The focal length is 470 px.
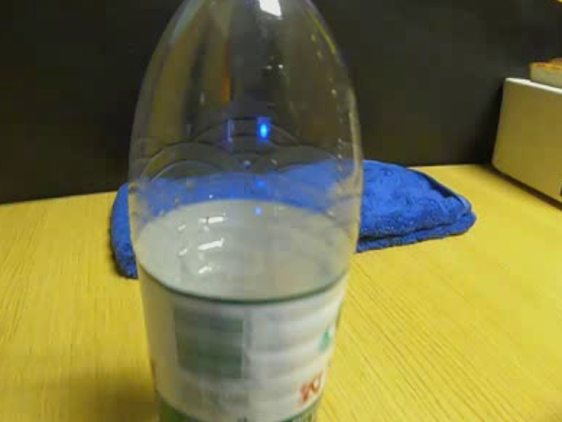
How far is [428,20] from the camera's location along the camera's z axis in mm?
491

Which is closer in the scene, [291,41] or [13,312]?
[291,41]

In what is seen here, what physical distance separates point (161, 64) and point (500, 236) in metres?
0.428

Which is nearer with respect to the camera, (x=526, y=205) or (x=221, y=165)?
(x=221, y=165)

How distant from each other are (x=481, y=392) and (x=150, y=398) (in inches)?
7.33

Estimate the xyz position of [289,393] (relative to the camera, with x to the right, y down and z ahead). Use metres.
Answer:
(0.003, 0.058, 0.124)

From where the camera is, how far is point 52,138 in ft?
1.355

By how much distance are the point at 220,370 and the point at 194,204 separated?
0.166 feet

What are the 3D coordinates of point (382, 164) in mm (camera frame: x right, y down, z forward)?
(116, -62, 527)

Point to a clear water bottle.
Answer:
(243, 270)

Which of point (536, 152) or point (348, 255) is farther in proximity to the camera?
point (536, 152)

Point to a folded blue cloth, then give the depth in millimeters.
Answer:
(409,205), 422 millimeters

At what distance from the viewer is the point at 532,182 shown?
586 millimetres

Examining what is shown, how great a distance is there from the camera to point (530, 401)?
8.81 inches

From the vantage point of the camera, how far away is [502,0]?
0.506 metres

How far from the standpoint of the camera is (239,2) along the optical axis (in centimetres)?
9.3

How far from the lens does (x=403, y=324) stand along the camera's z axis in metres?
0.294

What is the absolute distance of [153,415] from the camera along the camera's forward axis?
8.21 inches

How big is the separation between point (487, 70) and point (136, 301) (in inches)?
21.63
